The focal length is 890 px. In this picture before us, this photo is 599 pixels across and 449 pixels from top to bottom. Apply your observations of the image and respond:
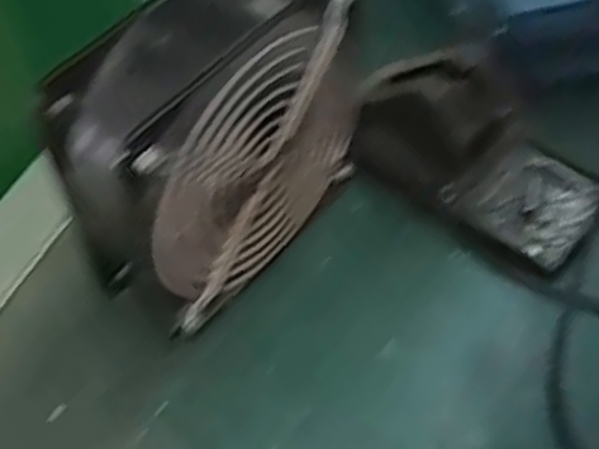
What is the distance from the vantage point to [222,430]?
414 millimetres

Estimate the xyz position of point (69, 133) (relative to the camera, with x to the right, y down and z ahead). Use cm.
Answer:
(-9.0, -3.6, 35.4)

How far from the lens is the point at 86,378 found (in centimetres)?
42.5

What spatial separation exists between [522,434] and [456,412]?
0.03m

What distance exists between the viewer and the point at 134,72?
1.127ft

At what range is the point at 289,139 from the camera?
39.6 cm

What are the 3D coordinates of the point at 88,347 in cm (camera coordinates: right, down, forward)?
(-10.2, 5.9, 43.4)

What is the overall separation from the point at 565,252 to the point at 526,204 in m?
0.04

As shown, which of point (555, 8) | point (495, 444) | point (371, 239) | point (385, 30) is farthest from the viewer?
point (385, 30)

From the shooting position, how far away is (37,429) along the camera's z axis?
41.2cm

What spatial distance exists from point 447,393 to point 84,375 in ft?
0.57

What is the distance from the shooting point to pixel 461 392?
1.391ft

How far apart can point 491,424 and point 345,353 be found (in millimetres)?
78

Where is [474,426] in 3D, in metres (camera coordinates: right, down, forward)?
(0.083, 0.096, 0.415)

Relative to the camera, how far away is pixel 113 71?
344 mm

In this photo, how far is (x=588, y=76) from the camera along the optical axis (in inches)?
20.69

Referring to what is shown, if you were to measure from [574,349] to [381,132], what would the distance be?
0.15m

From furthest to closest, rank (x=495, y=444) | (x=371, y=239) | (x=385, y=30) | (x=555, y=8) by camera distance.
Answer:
(x=385, y=30)
(x=555, y=8)
(x=371, y=239)
(x=495, y=444)

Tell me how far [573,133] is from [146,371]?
0.32 m

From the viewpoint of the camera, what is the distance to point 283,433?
0.41 m

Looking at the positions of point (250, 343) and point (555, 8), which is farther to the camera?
point (555, 8)

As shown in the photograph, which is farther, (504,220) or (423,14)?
(423,14)
